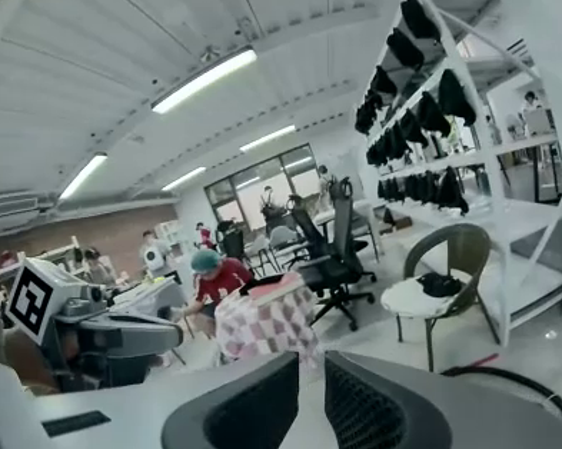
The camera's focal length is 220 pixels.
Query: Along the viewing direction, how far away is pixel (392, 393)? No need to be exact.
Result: Roughly 5 cm.
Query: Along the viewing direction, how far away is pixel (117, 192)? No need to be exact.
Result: Roughly 440 cm.
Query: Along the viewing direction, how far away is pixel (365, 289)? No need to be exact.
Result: Roughly 199 cm.
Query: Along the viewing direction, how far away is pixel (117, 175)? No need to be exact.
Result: Roughly 373 cm.
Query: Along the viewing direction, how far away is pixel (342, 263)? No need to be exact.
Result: Roughly 165 cm.
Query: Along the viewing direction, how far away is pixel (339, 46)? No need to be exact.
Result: Roughly 251 cm.
